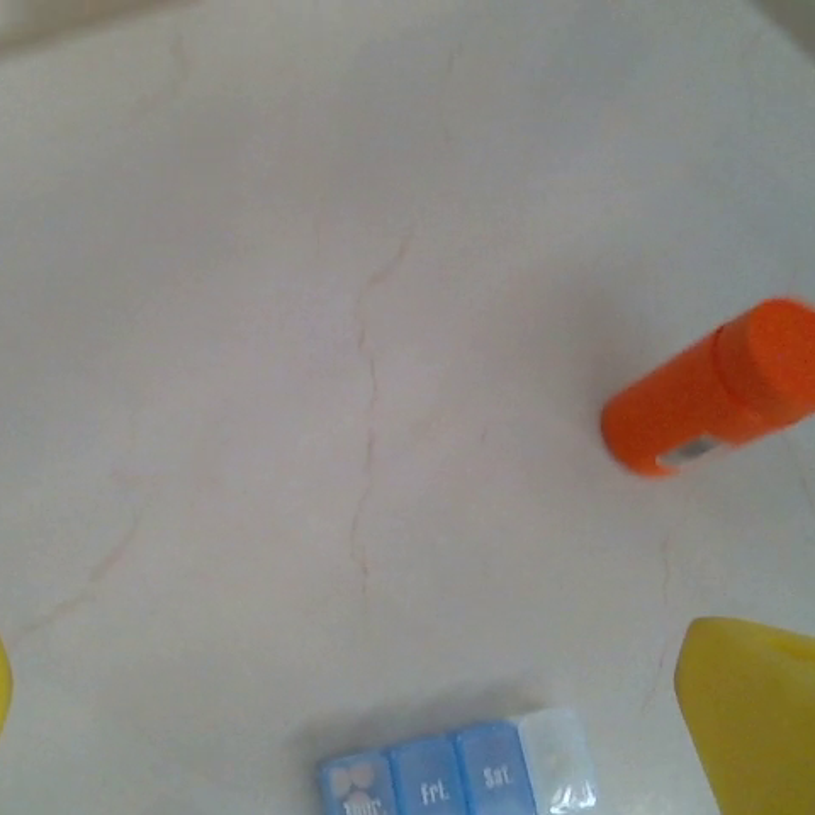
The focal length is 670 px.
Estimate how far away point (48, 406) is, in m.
0.32
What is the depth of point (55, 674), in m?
0.28
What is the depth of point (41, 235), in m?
0.35
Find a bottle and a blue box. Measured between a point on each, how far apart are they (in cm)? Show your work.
Bottle: pixel (729, 408), depth ≈ 28.6 cm
Blue box: pixel (452, 783), depth ≈ 27.6 cm
Offset in the image plane ≈ 19.8 cm
Depth offset = 28.6 - 27.6 = 1.0 cm
Distance = √(offset in the image plane² + depth offset²) = √(19.8² + 1.0²) = 19.8 cm
